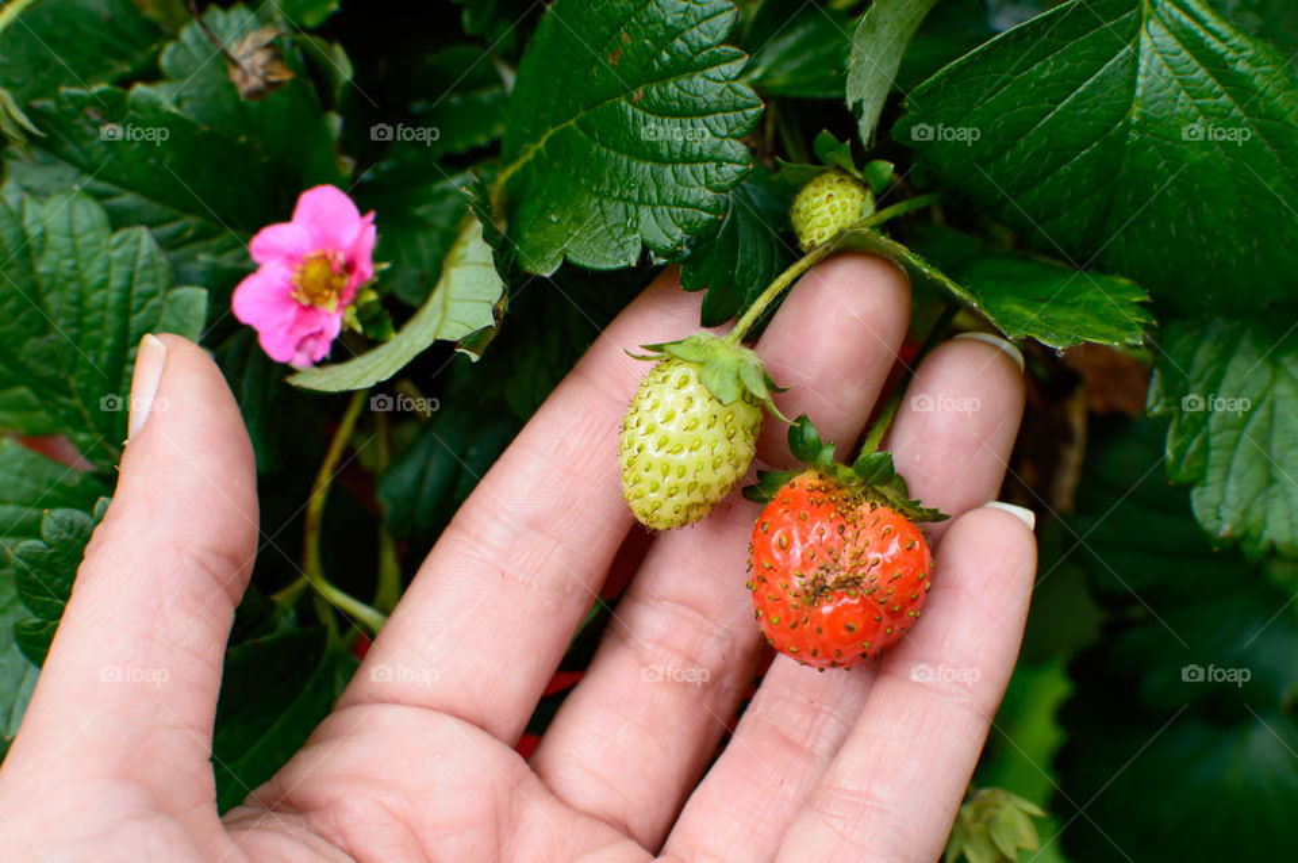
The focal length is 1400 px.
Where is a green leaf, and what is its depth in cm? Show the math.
Location: (1026, 294)
Endpoints: (834, 242), (1145, 323)
Span in the image = sqrt((1145 - 834)^2 + (323 - 242)^2) = 321 px
Real span ≈ 3.9 cm
Distance from the camera = focal length * real span / span in the image = 1400 * 3.9 / 321 = 17.0 cm
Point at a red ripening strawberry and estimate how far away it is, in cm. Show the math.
Location: (837, 555)
Endpoints: (805, 417), (843, 666)
Span in the image = sqrt((843 - 805)^2 + (666 - 417)^2) = 252 px
Real span ≈ 3.0 cm
Distance from the camera = focal length * real span / span in the image = 1400 * 3.0 / 252 = 16.7 cm
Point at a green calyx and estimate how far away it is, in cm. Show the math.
Location: (847, 476)
Endpoints: (760, 471), (947, 517)
Span in the image = sqrt((947 - 760)^2 + (517 - 471)^2) = 193 px
Real span ≈ 2.4 cm
Distance from the camera = focal length * real span / span in the image = 1400 * 2.4 / 193 = 17.4 cm
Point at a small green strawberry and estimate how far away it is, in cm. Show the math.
Location: (691, 429)
Endpoints: (649, 526), (728, 342)
Span in the image = sqrt((728 - 649)^2 + (526 - 342)^2) = 200 px
Real span ≈ 2.4 cm
Distance from the camera = focal length * real span / span in the image = 1400 * 2.4 / 200 = 16.8 cm
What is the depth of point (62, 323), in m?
0.18
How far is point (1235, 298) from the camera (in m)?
0.18
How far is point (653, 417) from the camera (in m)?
0.16
